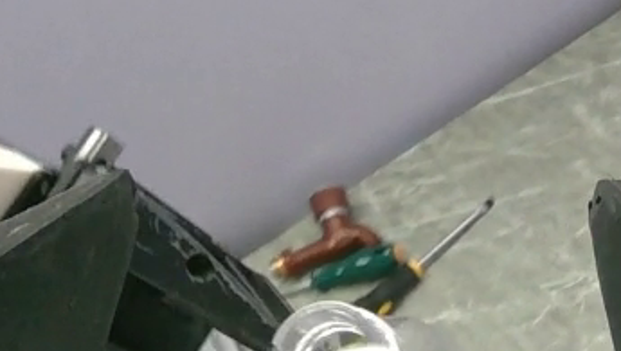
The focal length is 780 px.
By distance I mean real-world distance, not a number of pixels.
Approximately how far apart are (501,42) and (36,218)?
75.0 centimetres

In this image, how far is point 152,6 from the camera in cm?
63.2

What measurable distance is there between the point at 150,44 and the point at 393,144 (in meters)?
0.30

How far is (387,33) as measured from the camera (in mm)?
745

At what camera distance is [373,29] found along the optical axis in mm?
736

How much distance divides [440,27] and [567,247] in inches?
9.78

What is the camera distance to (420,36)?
764 millimetres

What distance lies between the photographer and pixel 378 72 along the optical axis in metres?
0.77

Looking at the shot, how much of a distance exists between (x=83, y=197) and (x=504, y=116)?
0.71 m

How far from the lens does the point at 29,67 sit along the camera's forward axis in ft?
2.04

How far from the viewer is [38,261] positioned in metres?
0.12

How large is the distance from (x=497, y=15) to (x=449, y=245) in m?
0.25

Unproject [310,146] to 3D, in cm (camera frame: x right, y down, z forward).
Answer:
(0.2, -3.0, 79.1)

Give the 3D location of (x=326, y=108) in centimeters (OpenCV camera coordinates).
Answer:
(1.7, -6.7, 77.0)

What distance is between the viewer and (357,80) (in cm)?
76.5

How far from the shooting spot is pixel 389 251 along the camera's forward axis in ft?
2.38

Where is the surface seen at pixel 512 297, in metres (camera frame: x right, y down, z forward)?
(0.176, 0.105, 0.679)

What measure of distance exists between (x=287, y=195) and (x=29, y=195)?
586 mm
